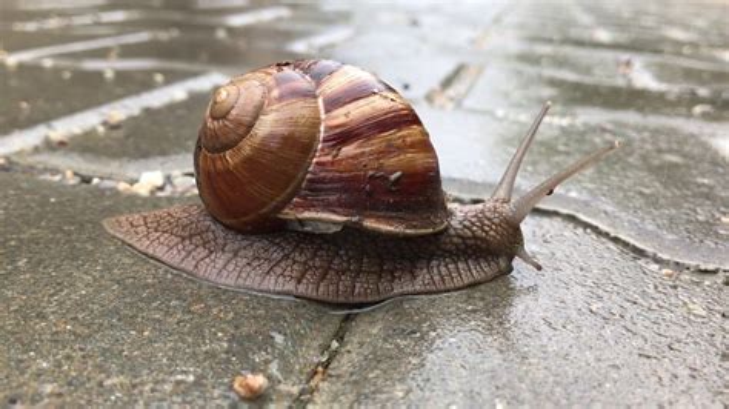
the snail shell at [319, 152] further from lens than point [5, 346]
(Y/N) Y
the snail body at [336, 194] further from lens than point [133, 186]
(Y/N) N
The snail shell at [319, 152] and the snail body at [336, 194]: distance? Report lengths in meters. ~0.008m
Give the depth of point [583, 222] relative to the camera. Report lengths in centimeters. ~20.7cm
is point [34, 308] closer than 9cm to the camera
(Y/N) N
